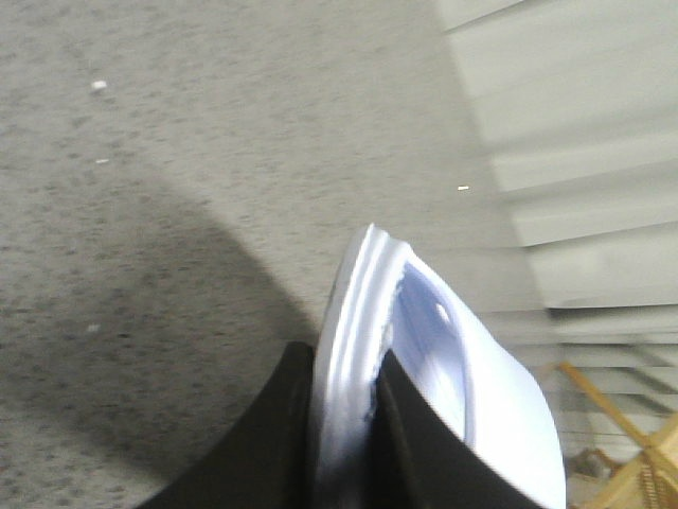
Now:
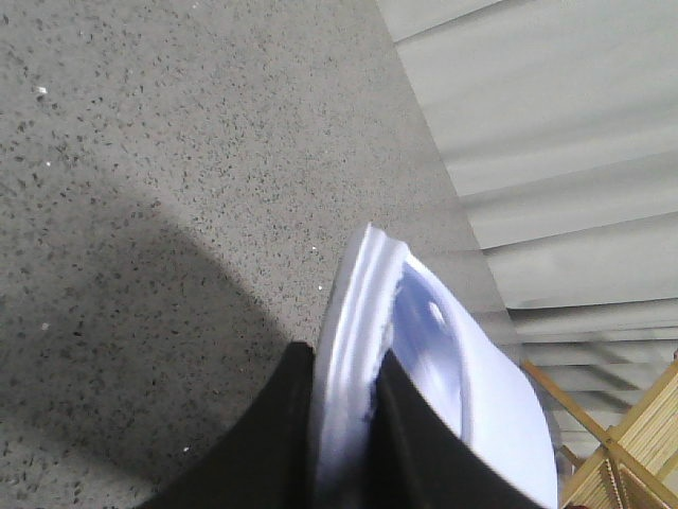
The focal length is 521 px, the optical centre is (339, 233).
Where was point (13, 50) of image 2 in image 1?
[73, 42]
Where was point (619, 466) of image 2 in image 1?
[657, 472]
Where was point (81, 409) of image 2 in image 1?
[124, 413]
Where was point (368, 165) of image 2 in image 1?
[415, 160]
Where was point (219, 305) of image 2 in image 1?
[263, 306]
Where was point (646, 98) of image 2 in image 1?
out of view
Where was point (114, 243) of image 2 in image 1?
[163, 242]
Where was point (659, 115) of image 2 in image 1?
out of view
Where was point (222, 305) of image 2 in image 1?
[266, 306]
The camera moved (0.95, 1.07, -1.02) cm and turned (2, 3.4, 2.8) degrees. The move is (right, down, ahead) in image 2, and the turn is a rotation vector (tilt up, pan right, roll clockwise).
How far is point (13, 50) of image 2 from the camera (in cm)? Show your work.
Same point in image 1: (73, 42)
Lens distortion: small
Corrected for the turn = (73, 42) rotated by (-2, -3.4, -2.8) degrees = (27, 71)
Parallax in y = 71 - 50 = 21 px
Pixels from centre = 71 - 233 = -162 px
Depth = (focal length * move down - pixels from centre * move ahead) / parallax = (521 * 1.07 - (-162) * (-1.02)) / 21 = (557.47 - 165.24) / 21 = 392.23 / 21 = 18.7 cm
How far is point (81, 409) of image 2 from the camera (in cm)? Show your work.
Same point in image 1: (124, 413)
Lens distortion: small
Corrected for the turn = (124, 413) rotated by (-2, -3.4, -2.8) degrees = (94, 450)
Parallax in y = 450 - 409 = 41 px
Pixels from centre = 450 - 233 = 217 px
Depth = (focal length * move down - pixels from centre * move ahead) / parallax = (521 * 1.07 - 217 * (-1.02)) / 41 = (557.47 - (-221.34)) / 41 = 778.81 / 41 = 19.0 cm
